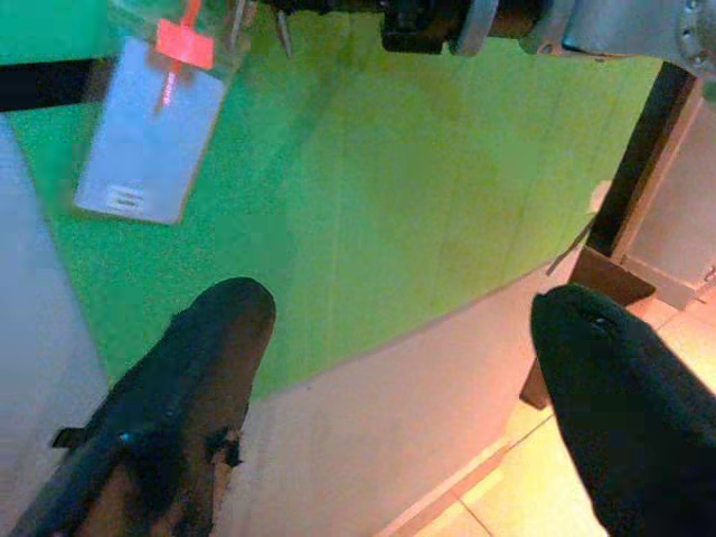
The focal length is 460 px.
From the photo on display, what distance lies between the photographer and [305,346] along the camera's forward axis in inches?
15.36

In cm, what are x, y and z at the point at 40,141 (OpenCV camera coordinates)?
(-14.4, -5.7, 20.4)

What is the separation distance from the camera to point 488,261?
1.690 ft

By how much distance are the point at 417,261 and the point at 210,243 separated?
0.206 metres

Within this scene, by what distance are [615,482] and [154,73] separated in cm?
23.2

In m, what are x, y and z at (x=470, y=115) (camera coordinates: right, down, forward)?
(0.087, -0.122, 0.366)

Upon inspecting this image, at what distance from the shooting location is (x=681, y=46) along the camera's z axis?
0.195 meters

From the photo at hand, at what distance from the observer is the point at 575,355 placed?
0.082 m

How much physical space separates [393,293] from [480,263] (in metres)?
0.131

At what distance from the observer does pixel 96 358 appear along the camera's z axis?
0.902ft

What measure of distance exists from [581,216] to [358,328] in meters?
0.379

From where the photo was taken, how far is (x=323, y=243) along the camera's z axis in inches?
13.33

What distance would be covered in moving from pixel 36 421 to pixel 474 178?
37.3 cm

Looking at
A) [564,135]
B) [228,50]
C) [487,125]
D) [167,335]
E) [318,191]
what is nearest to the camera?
[167,335]

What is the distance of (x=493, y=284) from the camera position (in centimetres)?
55.6

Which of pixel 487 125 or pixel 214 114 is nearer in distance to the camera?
pixel 214 114

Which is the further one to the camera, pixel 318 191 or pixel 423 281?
pixel 423 281

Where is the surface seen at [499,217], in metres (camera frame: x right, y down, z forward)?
(0.144, -0.052, 0.478)

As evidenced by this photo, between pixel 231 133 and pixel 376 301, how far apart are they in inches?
8.50

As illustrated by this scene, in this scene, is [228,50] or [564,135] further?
[564,135]

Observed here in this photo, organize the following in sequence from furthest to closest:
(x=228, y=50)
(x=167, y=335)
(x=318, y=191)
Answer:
(x=318, y=191) > (x=228, y=50) > (x=167, y=335)

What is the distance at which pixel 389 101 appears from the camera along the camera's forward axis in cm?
30.8

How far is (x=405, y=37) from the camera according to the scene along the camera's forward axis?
20.6 cm
